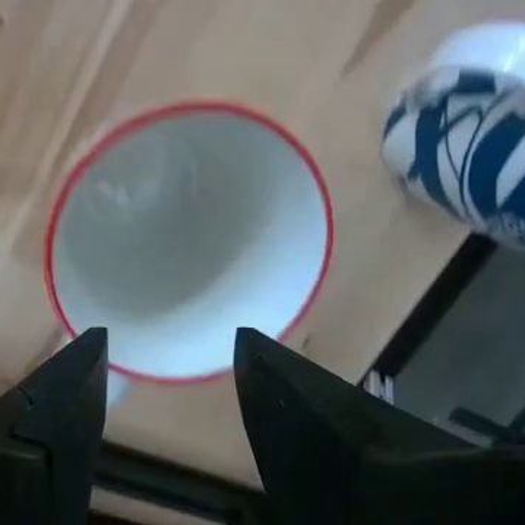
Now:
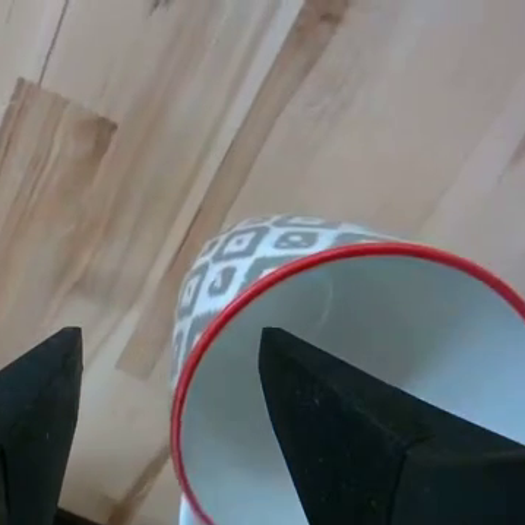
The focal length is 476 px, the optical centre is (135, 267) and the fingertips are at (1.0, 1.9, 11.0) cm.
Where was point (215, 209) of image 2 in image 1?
[98, 106]
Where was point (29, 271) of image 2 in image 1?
out of view
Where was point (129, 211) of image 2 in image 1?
[18, 104]
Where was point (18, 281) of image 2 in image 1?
out of view
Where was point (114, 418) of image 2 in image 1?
[11, 304]
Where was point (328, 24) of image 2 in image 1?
out of view
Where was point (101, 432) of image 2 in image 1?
out of view
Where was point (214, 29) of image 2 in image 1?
out of view
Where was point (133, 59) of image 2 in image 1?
out of view
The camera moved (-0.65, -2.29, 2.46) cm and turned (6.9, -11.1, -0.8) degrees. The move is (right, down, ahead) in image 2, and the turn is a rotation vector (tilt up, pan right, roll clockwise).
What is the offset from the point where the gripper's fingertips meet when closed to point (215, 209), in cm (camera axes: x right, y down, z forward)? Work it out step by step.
In image 1: (98, 106)
Lens distortion: small
With the camera's turn undone = (98, 106) rotated by (-6.9, 11.1, 0.8) degrees = (192, 167)
Disparity in y = 167 - 209 = -42 px
Pixels from centre = 167 - 267 = -100 px
Depth = (focal length * move down - pixels from centre * move ahead) / disparity = (476 * (-2.29) - (-100) * 2.46) / (-42) = (-1090.04 - (-246)) / (-42) = -844.04 / (-42) = 20.1 cm
Right of the camera = (x - centre x) * depth / focal length = (215 - 135) * 20.1 / 476 = 3.4 cm
Down from the camera = (y - centre y) * depth / focal length = (209 - 267) * 20.1 / 476 = -2.4 cm
From the fingertips = (right, down, depth) - fingertips = (3.4, -2.4, 20.1) - (1.0, 1.9, 11.0) = (2.4, -4.3, 9.1) cm
Between the fingers? no
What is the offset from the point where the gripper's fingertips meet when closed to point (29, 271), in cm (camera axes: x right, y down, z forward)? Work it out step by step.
In image 1: out of view, so can't triangulate
Depth: about 20.6 cm
Right of the camera = (x - centre x) * depth / focal length = (29 - 135) * 20.6 / 476 = -4.6 cm
Down from the camera = (y - centre y) * depth / focal length = (271 - 267) * 20.6 / 476 = 0.2 cm
From the fingertips = (right, down, depth) - fingertips = (-4.6, 0.2, 20.6) - (1.0, 1.9, 11.0) = (-5.6, -1.7, 9.6) cm
Between the fingers? no
